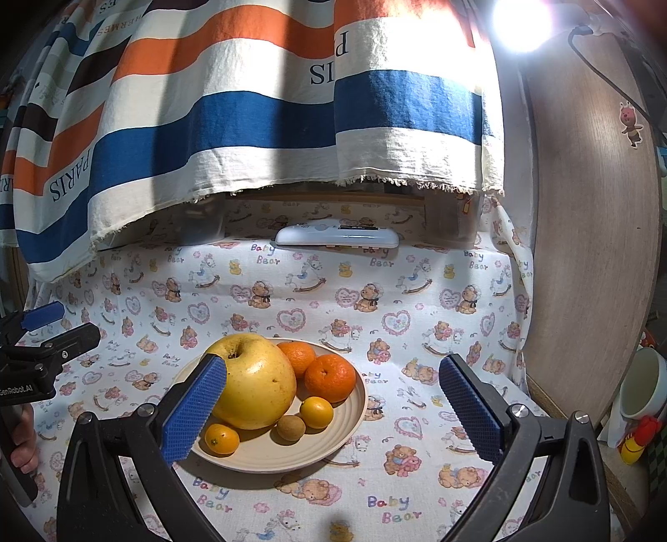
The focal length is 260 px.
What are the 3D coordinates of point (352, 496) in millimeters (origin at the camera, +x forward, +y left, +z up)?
(135, -14, -155)

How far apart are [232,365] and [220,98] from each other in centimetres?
25.1

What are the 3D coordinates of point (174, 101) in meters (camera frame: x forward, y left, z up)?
(0.209, 0.194, 0.219)

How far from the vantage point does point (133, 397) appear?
0.200 metres

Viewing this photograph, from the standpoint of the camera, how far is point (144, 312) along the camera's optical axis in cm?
31.3

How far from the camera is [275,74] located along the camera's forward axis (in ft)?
0.728

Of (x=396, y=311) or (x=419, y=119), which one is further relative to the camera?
(x=396, y=311)

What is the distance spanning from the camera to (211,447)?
0.150 meters

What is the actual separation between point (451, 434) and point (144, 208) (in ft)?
1.335

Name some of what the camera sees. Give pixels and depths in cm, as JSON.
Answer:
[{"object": "plate", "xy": [267, 457], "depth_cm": 16.5}, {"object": "big yellow apple", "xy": [254, 382], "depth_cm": 17.1}]

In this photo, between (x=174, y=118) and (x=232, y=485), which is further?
(x=174, y=118)

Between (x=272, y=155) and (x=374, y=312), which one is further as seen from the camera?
(x=374, y=312)

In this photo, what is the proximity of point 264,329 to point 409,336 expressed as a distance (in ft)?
0.607

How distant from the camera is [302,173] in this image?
0.307 m

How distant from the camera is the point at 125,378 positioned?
0.224 m

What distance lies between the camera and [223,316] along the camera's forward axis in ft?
1.031

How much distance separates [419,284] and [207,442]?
280mm

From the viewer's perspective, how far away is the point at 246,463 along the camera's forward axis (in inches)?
5.93
